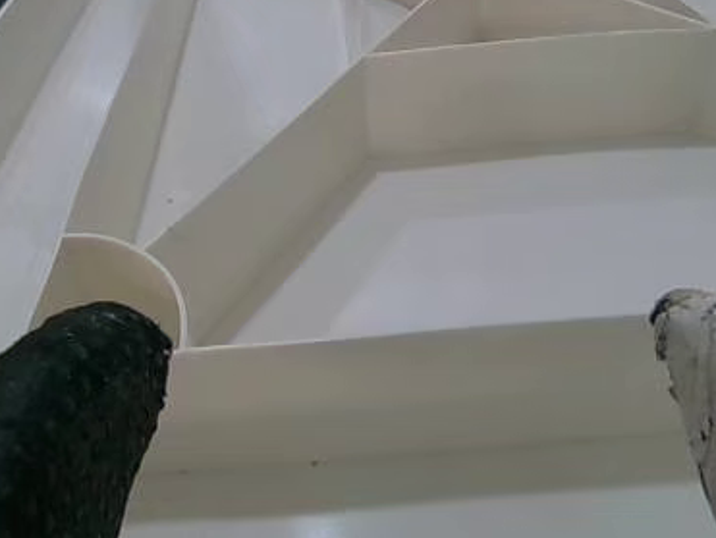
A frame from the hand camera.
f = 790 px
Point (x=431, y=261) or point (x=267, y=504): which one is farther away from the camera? Point (x=431, y=261)
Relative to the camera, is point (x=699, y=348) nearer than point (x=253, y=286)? Yes
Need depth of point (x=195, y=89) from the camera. 27.7 cm
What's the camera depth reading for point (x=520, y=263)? 19.6 cm
